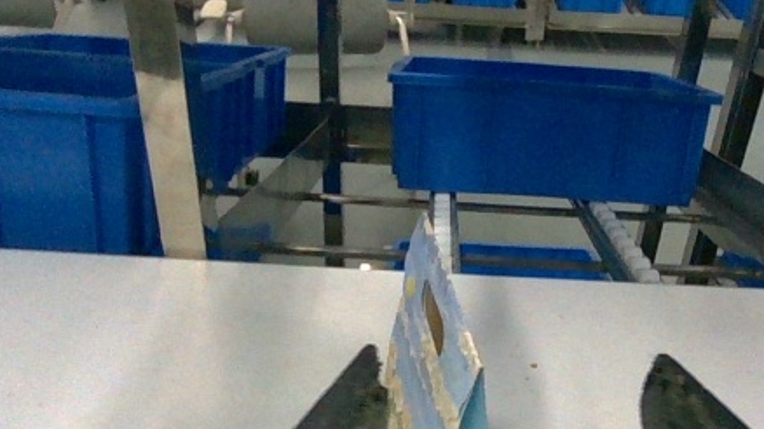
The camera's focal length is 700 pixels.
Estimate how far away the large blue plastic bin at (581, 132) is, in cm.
99.7
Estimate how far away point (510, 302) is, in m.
0.575
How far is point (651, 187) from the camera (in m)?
1.025
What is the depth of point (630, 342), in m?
0.540
